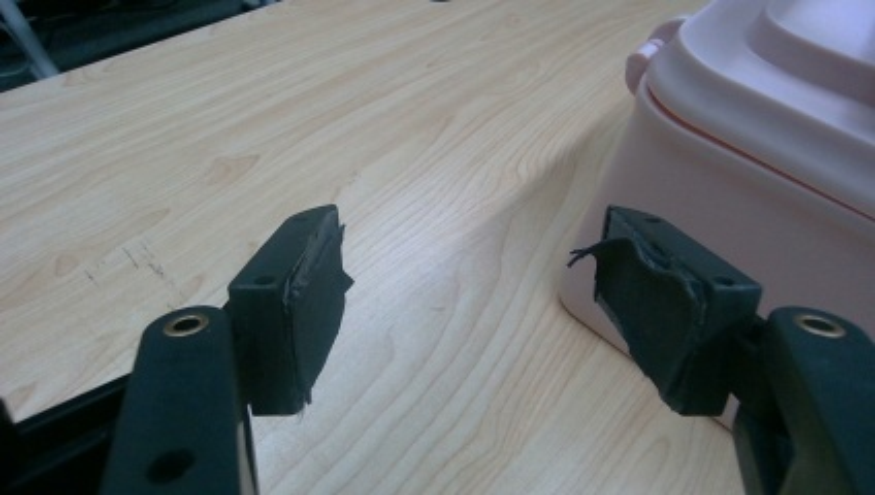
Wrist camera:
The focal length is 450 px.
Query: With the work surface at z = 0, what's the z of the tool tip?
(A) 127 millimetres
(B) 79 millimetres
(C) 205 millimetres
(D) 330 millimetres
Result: (A)
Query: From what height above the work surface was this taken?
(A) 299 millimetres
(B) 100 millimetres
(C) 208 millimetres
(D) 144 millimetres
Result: (C)
